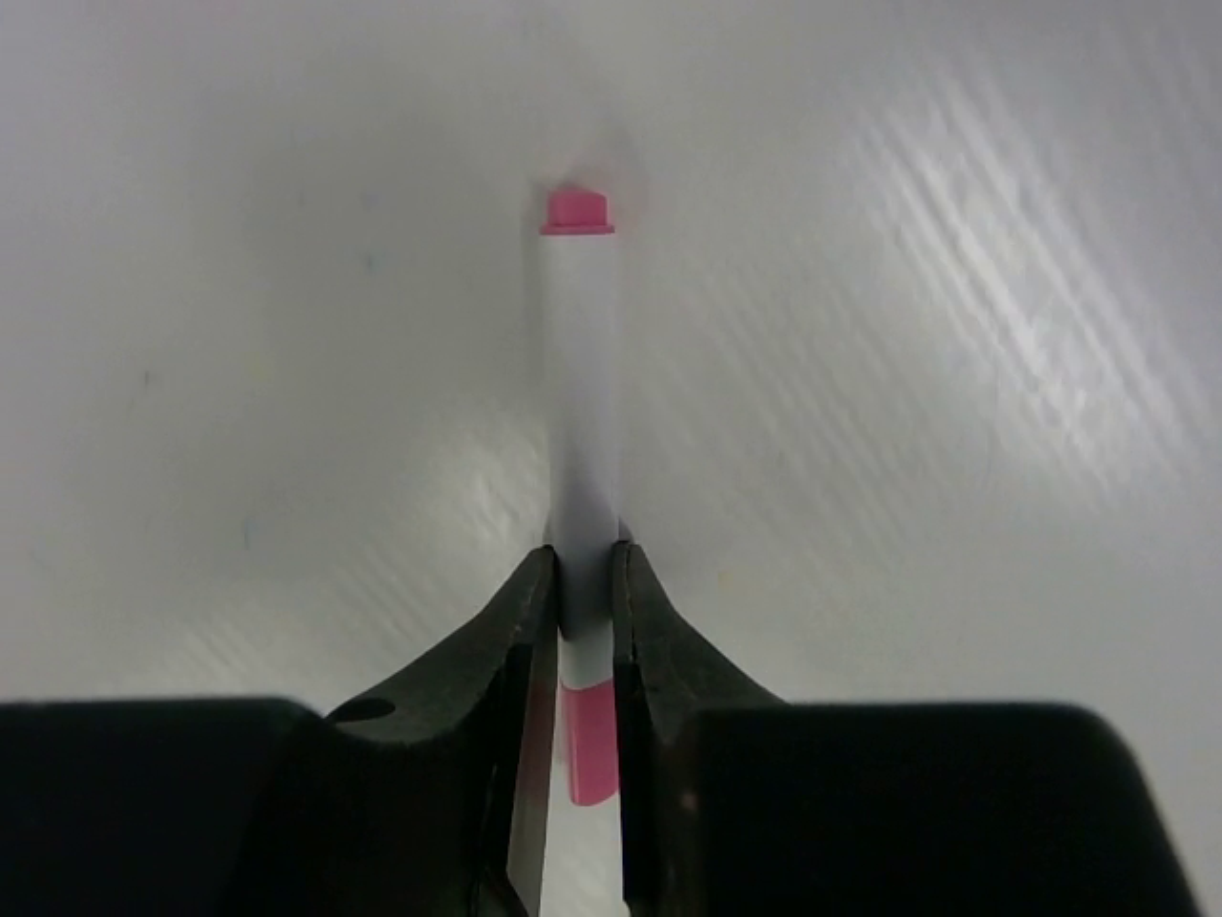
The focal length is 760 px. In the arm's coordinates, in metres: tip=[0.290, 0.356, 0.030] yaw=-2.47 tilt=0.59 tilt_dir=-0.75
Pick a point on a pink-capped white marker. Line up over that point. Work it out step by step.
Pink-capped white marker: at (579, 249)
Spot straight below the gripper: (588, 561)
Error right in the picture ~ 0.001 m
Error up in the picture ~ 0.059 m
Picture right, in the arm's axes = (cos(yaw), sin(yaw)) = (cos(-2.47), sin(-2.47)) = (-0.783, -0.622)
Picture up, in the arm's axes = (-sin(yaw), cos(yaw)) = (0.622, -0.783)
Move = error right * picture right + error up * picture up = 0.001 * (-0.783, -0.622) + 0.059 * (0.622, -0.783) = (0.036, -0.047) m
New position = tip + move = (0.290, 0.356) + (0.036, -0.047) = (0.326, 0.309) m
Length of the move = sqrt(0.036**2 + (-0.047)**2) = 0.059 m
Lined up already (within 0.02 m)? 0.059 >= 0.02, so no
